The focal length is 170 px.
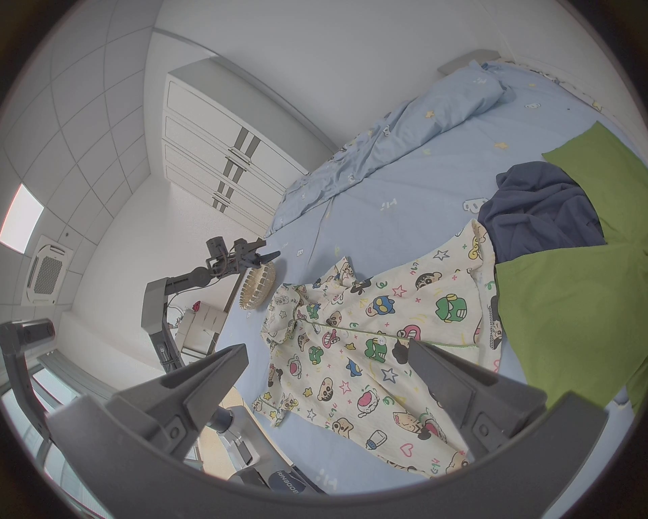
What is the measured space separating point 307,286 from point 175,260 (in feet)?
10.532

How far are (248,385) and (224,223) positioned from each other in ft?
8.160

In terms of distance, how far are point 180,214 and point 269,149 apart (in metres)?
2.109

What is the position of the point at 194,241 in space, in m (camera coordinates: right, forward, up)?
(-2.093, 2.459, 0.308)

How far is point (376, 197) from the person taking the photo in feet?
1.675

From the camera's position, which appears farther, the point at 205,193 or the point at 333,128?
the point at 205,193

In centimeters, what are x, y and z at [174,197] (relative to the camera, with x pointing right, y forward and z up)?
(-232.3, 213.6, 97.0)

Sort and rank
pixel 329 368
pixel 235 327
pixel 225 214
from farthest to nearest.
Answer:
pixel 225 214 > pixel 235 327 > pixel 329 368

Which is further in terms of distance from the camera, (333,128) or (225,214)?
(225,214)

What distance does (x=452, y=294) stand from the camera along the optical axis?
0.215 m

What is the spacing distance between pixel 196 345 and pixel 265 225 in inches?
101.39

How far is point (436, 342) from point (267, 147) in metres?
1.545

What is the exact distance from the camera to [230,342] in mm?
840

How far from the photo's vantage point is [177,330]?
7.805 ft

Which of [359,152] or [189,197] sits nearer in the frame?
[359,152]

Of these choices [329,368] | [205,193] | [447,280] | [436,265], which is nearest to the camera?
[447,280]

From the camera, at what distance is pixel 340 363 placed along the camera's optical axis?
31.2 centimetres

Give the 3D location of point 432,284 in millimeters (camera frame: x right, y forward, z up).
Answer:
(172, 246, -38)

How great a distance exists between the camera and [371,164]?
591 mm

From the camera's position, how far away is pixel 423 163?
1.375 ft

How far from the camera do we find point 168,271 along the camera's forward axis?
8.188ft

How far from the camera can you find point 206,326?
2752 mm

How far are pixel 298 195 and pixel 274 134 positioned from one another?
65.9cm
